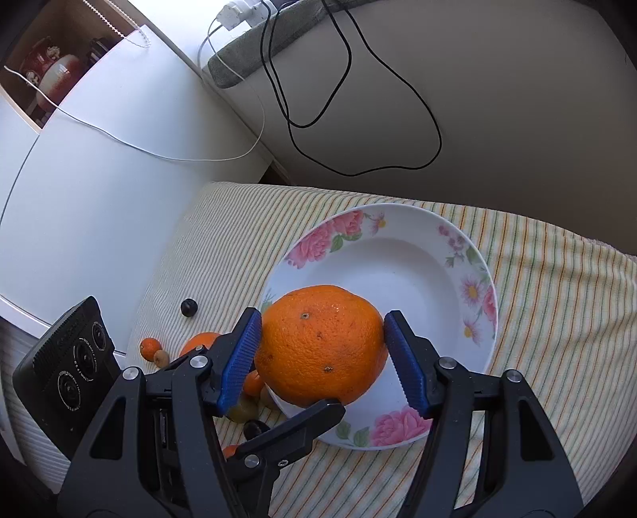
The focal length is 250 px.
- Q: distance between the dark plum located at (189, 308) and the plate located at (478, 279)?
A: 0.666 meters B: 0.320 meters
- B
- Can you see whether the small mandarin located at (150, 347) or the greenish fruit located at (243, 411) is farther from the camera?
A: the greenish fruit B: the small mandarin
- B
- What is the distance between the camera and pixel (255, 144)?
A: 0.784 meters B: 1.608 meters C: 1.122 meters D: 0.547 meters
- D
- From where this photo was taken, how far away is the dark plum located at (189, 308)?
A: 0.055 meters B: 0.096 meters C: 0.287 meters D: 0.166 meters
- C
- Tell me how far into the scene pixel (517, 234) sits, measured from the camera.
A: 0.144 meters B: 0.072 meters
- A
- what depth is the plate located at (478, 279) at
A: 0.412 meters B: 0.128 meters C: 0.740 meters D: 0.230 meters
- B
